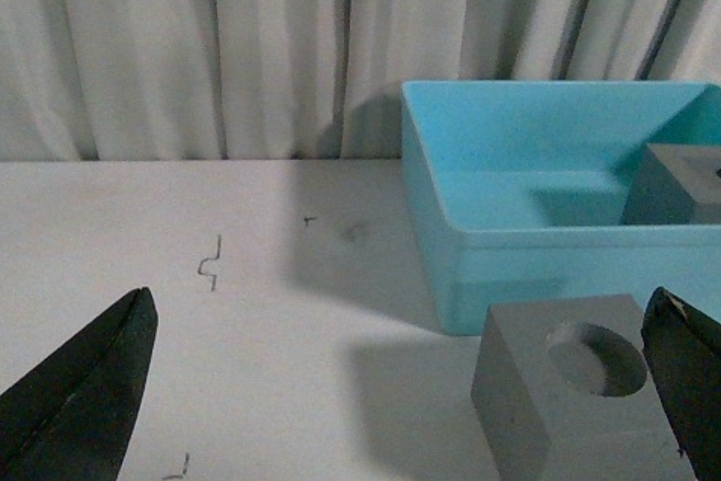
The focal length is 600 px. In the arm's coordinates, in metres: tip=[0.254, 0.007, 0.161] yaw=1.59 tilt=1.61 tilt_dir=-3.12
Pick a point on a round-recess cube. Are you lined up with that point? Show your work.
Round-recess cube: pixel (582, 418)
Where the gripper would land, going straight down: below the picture
Error right in the picture ~ 0.115 m
Error up in the picture ~ 0.115 m
Picture right, in the arm's axes = (cos(yaw), sin(yaw)) = (cos(1.59), sin(1.59)) = (-0.019, 1.000)
Picture up, in the arm's axes = (-sin(yaw), cos(yaw)) = (-1.000, -0.019)
Move = error right * picture right + error up * picture up = 0.115 * (-0.019, 1.000) + 0.115 * (-1.000, -0.019) = (-0.117, 0.113) m
Goal = tip + move = (0.254, 0.007) + (-0.117, 0.113) = (0.137, 0.120) m
Distance to move = sqrt((-0.117)**2 + 0.113**2) = 0.163 m
Lined up (within 0.02 m)? 0.163 >= 0.02, so no
